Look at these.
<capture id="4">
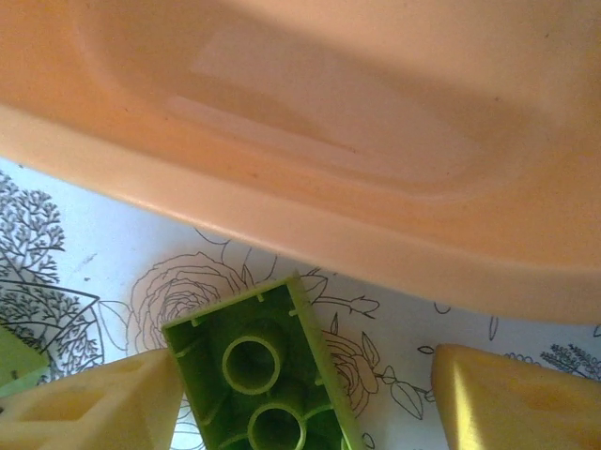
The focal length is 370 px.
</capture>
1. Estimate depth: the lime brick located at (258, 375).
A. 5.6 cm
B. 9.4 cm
B
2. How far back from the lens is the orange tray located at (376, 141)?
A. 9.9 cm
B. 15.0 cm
A
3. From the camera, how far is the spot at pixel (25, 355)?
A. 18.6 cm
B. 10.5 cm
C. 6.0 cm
B
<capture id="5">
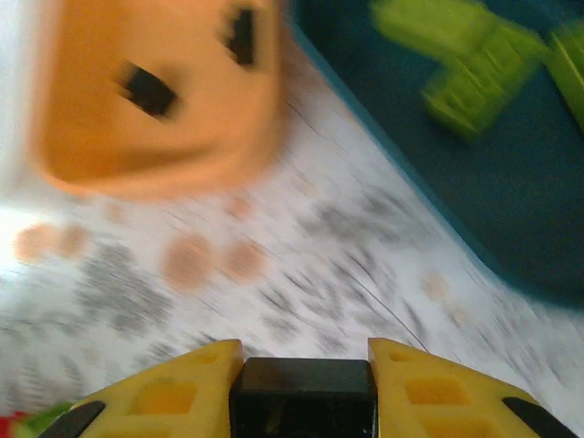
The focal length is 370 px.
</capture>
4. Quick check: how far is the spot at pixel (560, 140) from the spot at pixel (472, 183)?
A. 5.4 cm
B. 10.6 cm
A
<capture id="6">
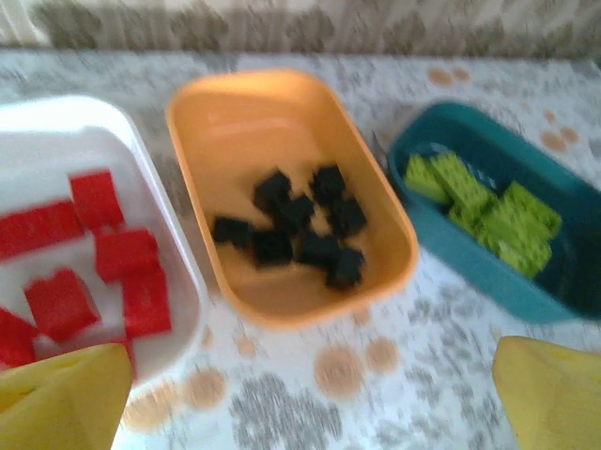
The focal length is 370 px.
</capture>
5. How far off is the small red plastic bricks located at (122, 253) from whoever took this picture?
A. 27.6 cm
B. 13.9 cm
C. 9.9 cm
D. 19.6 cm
A
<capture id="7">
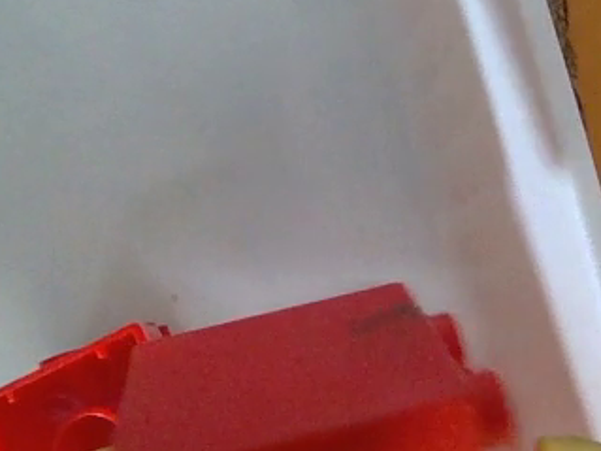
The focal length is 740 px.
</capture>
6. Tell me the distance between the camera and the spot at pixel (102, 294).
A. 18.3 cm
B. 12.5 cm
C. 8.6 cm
A
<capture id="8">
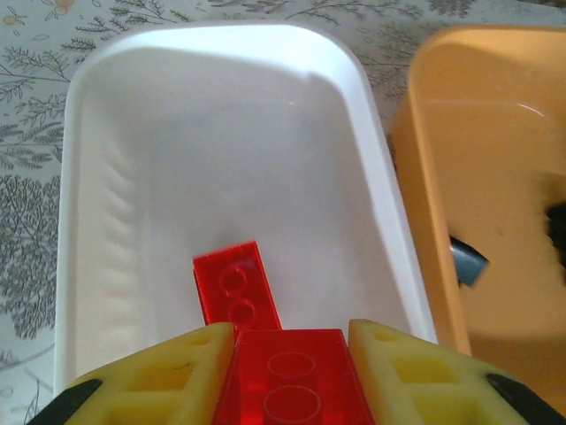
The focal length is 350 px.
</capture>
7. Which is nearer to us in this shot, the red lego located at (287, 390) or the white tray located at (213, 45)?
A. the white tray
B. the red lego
B
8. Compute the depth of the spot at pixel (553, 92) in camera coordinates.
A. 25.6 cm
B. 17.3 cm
A
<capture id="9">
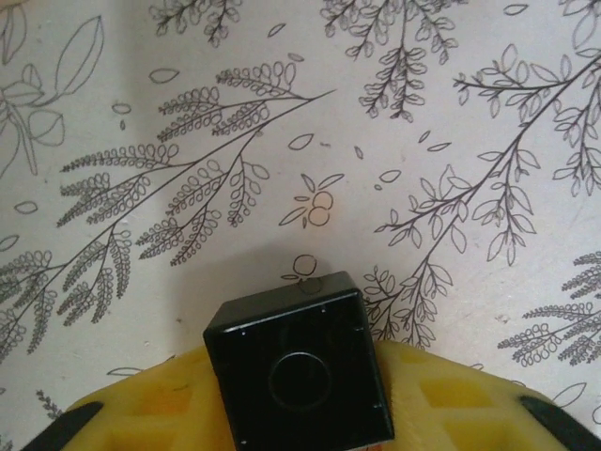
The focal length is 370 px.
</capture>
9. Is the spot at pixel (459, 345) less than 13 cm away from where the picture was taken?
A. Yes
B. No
A
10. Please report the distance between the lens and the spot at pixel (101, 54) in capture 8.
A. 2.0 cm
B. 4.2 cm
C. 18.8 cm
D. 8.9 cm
C
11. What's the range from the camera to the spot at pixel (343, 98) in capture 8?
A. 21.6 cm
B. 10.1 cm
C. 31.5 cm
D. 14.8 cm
A
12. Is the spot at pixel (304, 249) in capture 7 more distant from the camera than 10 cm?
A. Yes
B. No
A
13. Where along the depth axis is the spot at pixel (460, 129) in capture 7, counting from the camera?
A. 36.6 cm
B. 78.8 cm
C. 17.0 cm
C
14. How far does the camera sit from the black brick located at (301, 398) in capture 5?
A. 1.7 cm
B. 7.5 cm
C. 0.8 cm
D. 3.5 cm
B
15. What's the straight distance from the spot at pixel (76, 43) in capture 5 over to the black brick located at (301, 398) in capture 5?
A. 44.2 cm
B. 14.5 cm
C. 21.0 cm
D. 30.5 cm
D
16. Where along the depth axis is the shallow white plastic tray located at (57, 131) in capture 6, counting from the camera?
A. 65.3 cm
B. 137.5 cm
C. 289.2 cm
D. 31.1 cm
D
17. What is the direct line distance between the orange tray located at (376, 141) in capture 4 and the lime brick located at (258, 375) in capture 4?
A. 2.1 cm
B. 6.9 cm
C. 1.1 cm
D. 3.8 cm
B
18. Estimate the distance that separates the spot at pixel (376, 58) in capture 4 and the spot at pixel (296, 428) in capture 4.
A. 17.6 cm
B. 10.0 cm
B
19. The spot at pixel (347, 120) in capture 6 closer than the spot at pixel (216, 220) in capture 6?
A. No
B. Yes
A
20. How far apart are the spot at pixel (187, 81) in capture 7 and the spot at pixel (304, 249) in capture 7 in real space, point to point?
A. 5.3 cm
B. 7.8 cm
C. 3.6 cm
A
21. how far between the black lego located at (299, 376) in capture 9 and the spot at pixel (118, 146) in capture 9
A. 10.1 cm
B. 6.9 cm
B
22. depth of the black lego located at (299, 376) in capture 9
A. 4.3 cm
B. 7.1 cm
B
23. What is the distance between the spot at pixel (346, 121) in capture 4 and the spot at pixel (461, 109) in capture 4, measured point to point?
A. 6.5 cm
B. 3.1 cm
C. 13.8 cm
B
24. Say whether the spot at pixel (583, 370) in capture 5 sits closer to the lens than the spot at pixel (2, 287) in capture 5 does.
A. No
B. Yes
B
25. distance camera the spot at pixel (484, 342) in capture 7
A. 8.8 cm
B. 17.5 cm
B
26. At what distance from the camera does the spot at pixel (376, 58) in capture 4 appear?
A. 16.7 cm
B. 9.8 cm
B
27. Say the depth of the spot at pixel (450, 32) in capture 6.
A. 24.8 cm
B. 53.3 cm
B
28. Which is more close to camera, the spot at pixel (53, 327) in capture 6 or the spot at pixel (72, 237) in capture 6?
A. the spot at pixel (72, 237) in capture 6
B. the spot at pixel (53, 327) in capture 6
B
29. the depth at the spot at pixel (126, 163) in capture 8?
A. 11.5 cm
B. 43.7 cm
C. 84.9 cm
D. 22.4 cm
D
